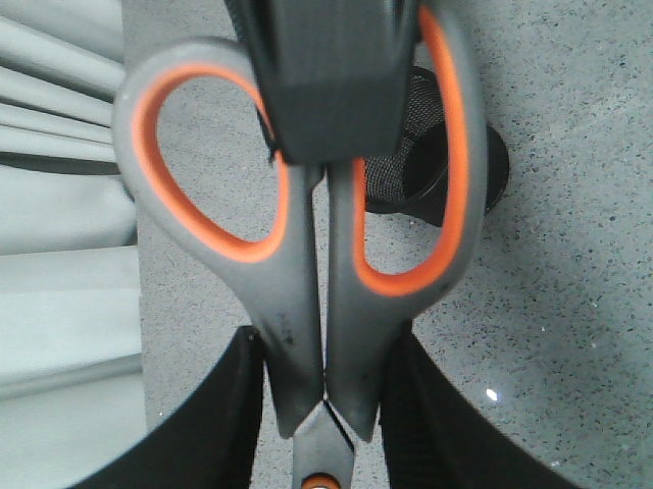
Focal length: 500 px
The depth of the spot at pixel (71, 232) is 23.1 in.
Looking through the camera, the spot at pixel (176, 359) is about 20.8 in away.
Between the spot at pixel (337, 194) and the spot at pixel (369, 329), the distance is 1.2 in.
Along the camera's viewing axis, the spot at pixel (337, 194) is 4.1 in out.
The vector from the spot at pixel (291, 375) to the spot at pixel (71, 232) has a length of 21.8 in.
The spot at pixel (419, 418) and the spot at pixel (369, 329) differ in depth, and the closer of them is the spot at pixel (419, 418).
